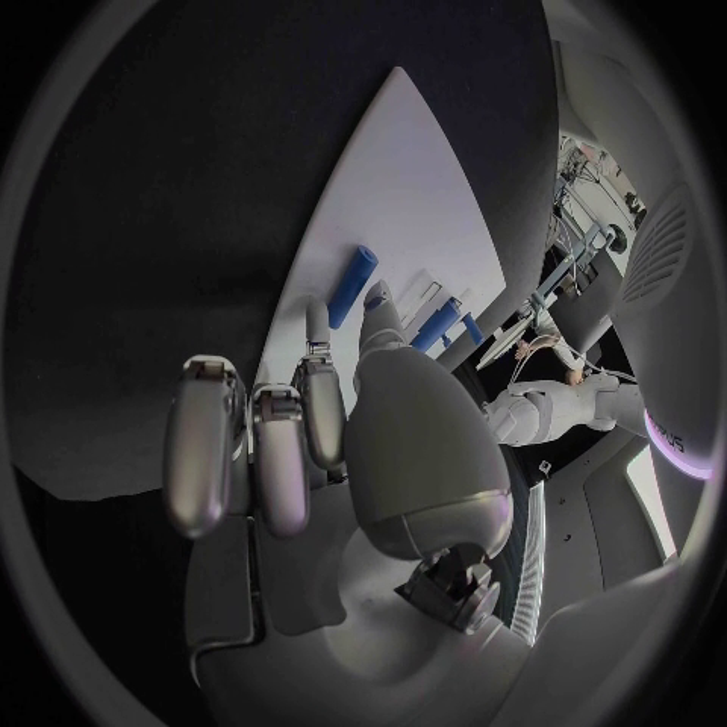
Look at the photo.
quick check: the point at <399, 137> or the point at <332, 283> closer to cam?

point at <399, 137>

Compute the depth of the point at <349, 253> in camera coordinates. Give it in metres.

0.116

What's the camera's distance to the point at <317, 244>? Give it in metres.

0.100

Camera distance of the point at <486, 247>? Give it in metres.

0.189

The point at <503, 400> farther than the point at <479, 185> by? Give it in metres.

0.249

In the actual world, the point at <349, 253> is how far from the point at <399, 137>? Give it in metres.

0.060

